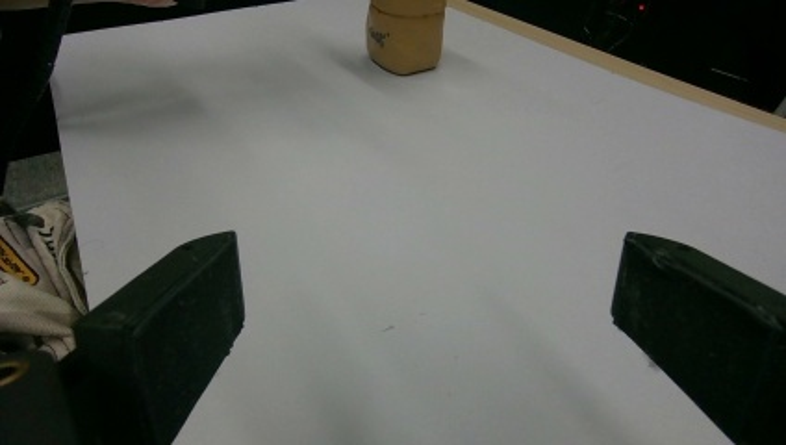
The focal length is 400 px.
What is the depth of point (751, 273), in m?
0.226
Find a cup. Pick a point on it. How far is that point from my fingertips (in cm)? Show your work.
Where the fingertips would meet: pixel (424, 245), depth ≈ 11.2 cm
Cup: pixel (405, 34), depth ≈ 38.1 cm
Ahead = object depth − fingertip depth = 38.1 − 11.2 = 26.9 cm
Right of the fingertips ≈ 0.3 cm
Down from the fingertips ≈ -18.5 cm
Straight-line distance = √(ahead² + right² + down²) = √(26.9² + 0.3² + (-18.5)²) = 32.6 cm
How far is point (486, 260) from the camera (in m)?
0.230
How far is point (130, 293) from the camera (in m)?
0.065
